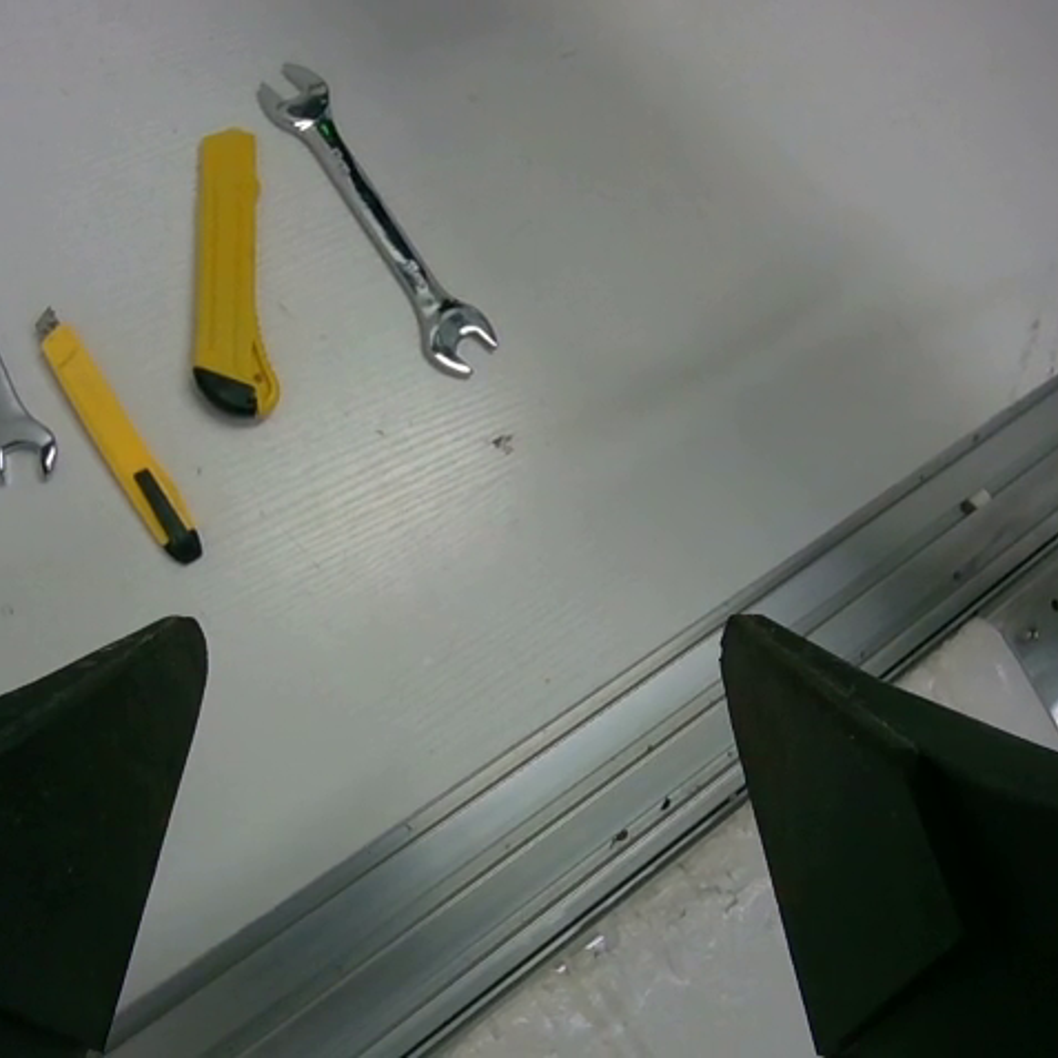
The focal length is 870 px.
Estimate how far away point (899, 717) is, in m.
0.09
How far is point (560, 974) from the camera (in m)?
0.35
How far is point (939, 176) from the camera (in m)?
0.49
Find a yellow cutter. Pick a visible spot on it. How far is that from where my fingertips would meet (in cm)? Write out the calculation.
Where the fingertips would meet: at (459, 633), depth ≈ 14.9 cm
Yellow cutter: at (149, 491), depth ≈ 32.5 cm
Forward = object depth − fingertip depth = 32.5 − 14.9 = 17.6 cm
Right of the fingertips ≈ -12.3 cm
Down from the fingertips ≈ -3.4 cm
Straight-line distance = √(forward² + right² + down²) = √(17.6² + (-12.3)² + (-3.4)²) = 21.7 cm
